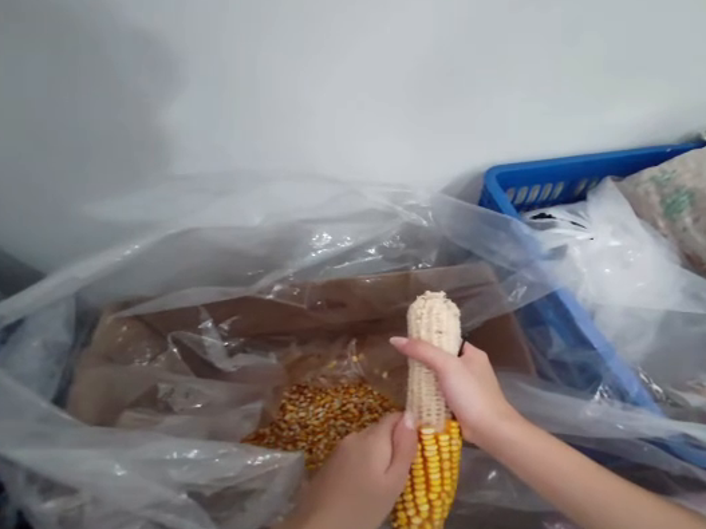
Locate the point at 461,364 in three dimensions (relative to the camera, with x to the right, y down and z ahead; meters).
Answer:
(0.079, 0.097, 0.293)

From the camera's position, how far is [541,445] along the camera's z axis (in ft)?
0.815

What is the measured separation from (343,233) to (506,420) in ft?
1.126

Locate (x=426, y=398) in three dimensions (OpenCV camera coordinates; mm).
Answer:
(55, 132, 302)

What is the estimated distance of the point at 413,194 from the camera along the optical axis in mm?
497

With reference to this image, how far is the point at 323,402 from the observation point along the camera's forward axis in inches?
25.80

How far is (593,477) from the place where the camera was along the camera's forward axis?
0.227m

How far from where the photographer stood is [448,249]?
48.9cm

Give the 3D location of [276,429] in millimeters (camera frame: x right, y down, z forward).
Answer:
(-110, 330, 662)

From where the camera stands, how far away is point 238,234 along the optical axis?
0.554m

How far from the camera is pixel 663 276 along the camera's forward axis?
0.362 m

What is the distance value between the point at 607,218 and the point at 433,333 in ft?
0.973

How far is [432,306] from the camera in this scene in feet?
1.080

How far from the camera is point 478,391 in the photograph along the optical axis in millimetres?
280
